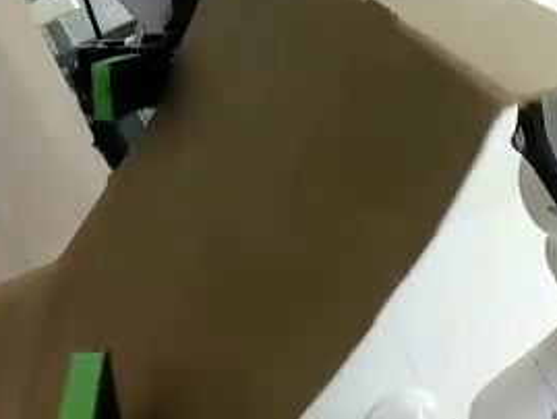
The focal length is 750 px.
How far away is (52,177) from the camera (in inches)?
25.04

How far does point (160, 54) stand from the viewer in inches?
13.40

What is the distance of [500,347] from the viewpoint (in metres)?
3.474

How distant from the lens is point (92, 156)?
2.572 feet

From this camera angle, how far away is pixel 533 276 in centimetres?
375.7

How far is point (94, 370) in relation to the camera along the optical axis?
150 mm

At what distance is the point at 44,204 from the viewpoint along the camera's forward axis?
58.7cm
